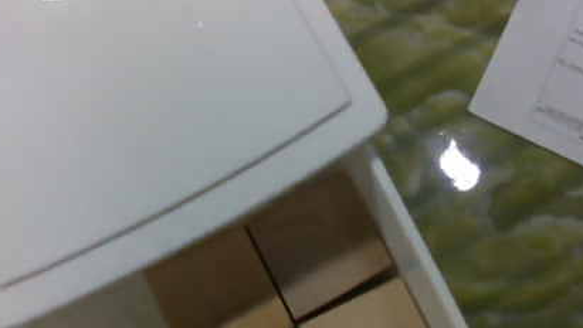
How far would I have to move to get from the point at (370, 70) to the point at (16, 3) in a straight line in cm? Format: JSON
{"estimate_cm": 26.1}
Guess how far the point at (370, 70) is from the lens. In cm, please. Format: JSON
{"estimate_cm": 45.1}
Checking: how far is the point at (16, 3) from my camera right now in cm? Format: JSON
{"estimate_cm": 24.7}
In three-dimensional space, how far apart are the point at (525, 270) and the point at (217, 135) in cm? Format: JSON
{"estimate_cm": 27.4}
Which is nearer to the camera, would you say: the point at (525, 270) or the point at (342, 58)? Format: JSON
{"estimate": "point at (342, 58)"}
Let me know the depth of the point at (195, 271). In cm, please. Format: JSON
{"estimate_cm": 27.2}
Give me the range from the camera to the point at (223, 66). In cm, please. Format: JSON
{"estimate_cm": 24.8}
